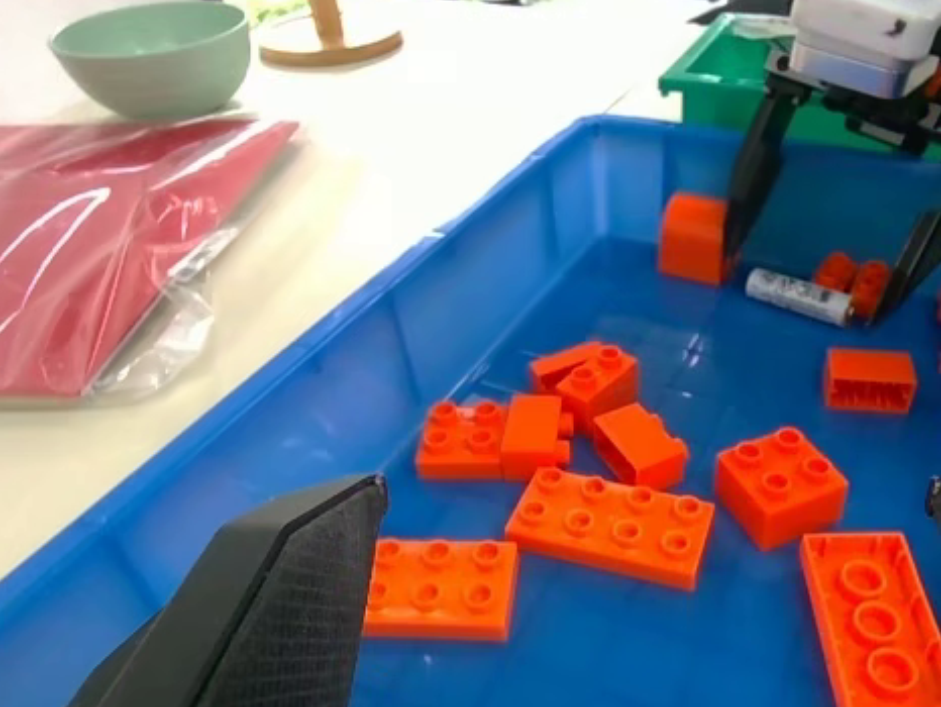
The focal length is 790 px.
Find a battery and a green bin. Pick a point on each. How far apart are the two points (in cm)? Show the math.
Battery: at (794, 295), depth ≈ 33.4 cm
Green bin: at (736, 89), depth ≈ 35.1 cm
Offset in the image plane ≈ 9.9 cm
Depth offset = 35.1 - 33.4 = 1.7 cm
Straight-line distance = sqrt(offset in the image plane^2 + depth offset^2) = sqrt(9.9^2 + 1.7^2) = 10.0 cm
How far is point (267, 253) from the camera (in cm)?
41.8
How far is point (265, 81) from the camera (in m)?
0.639
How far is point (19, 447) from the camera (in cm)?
31.1
